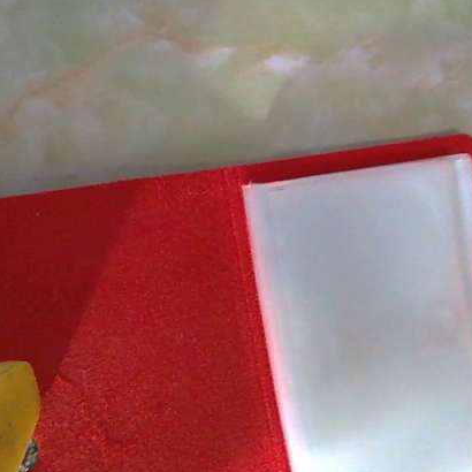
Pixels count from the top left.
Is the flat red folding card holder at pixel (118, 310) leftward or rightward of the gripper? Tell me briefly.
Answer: Easy: left.
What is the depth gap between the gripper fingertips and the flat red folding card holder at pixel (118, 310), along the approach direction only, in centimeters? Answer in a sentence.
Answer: It's 1.4 centimeters.
